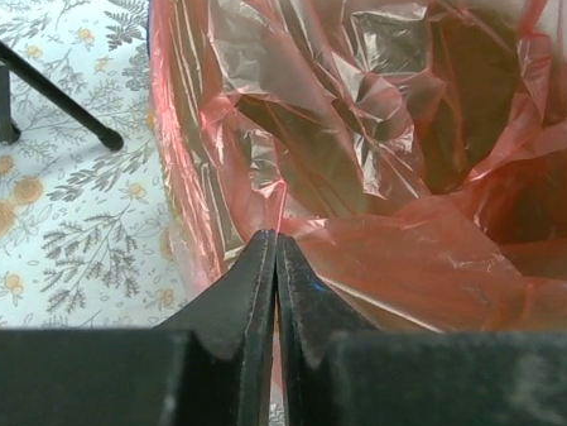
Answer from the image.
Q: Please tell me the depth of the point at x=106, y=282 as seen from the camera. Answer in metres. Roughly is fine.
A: Around 0.46 metres
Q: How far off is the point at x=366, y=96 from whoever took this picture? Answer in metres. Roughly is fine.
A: Around 0.22 metres
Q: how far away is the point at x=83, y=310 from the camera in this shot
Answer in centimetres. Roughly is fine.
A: Around 45 centimetres
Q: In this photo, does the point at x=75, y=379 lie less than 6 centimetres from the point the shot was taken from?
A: Yes
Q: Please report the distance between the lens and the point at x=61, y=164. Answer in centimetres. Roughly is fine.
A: Around 49 centimetres
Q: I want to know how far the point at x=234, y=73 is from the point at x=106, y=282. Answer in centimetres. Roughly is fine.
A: Around 32 centimetres
